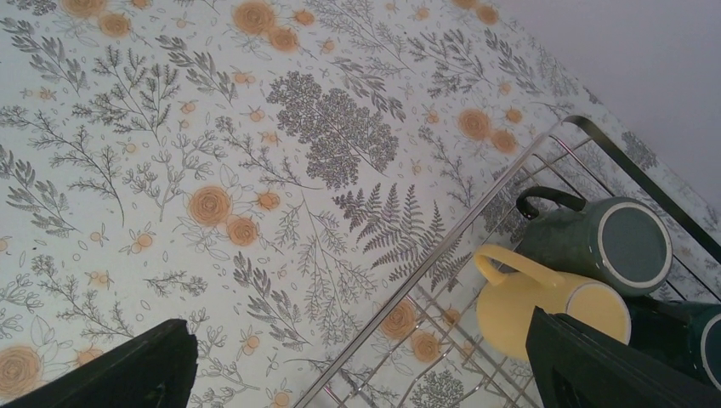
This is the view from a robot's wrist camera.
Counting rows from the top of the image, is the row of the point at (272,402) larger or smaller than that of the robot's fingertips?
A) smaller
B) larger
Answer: B
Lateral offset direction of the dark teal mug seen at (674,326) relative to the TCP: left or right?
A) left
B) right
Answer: B
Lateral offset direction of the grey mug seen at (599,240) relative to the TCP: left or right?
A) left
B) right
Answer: B
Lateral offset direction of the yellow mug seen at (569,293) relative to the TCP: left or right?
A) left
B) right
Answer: B
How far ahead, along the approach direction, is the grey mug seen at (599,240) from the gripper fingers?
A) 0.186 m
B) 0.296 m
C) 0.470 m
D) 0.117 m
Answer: A
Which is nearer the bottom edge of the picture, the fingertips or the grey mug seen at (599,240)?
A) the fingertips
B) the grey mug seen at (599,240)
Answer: A
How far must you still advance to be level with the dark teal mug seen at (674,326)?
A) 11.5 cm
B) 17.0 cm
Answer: B
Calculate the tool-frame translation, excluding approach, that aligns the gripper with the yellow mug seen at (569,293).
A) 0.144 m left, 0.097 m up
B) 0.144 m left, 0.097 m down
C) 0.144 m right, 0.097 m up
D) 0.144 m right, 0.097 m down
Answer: D
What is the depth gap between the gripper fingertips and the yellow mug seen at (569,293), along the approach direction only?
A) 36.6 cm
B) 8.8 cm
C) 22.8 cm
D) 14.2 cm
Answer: D
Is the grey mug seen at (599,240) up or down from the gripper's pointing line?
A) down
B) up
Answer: A
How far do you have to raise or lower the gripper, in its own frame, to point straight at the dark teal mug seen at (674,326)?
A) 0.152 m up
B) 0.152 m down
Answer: B
